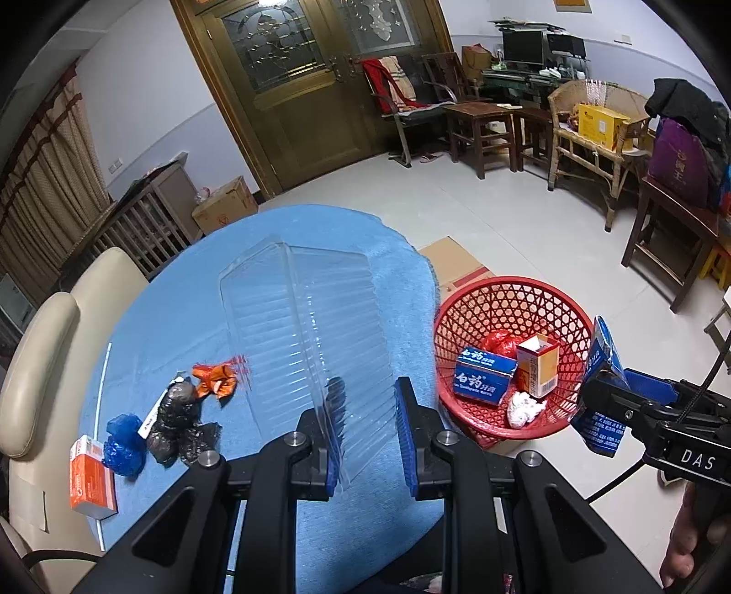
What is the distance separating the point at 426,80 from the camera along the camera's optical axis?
1.855m

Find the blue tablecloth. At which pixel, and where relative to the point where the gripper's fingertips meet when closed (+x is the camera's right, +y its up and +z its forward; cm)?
[183, 297], offset (-40.5, 7.0, 40.1)

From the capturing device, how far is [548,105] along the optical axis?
4.432 ft

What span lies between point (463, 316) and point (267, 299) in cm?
34.3

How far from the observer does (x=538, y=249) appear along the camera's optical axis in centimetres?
115.0

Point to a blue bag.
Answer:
(121, 439)

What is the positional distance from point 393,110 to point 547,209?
130.1cm

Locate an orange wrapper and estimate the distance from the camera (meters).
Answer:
(215, 382), 0.322 meters

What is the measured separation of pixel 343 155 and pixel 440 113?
42.09 inches

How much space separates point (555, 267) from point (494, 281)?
96.3cm

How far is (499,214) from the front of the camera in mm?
1388

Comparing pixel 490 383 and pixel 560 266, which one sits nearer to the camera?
pixel 490 383

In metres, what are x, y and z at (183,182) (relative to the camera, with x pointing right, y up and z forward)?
(-1.578, 1.140, 1.869)

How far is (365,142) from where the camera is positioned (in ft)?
7.757

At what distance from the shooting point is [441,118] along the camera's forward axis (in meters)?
1.735

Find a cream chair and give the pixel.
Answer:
(41, 366)

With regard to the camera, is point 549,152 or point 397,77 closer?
point 549,152

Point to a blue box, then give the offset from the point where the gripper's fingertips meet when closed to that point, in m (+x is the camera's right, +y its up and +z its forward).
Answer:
(484, 375), offset (0.178, -0.057, 0.251)

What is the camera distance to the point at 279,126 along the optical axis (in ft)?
6.685

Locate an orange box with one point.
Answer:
(92, 480)

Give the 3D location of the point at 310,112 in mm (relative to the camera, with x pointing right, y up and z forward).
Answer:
(-490, 1808, 2019)

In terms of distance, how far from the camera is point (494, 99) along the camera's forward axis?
1.820m

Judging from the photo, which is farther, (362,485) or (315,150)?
(315,150)
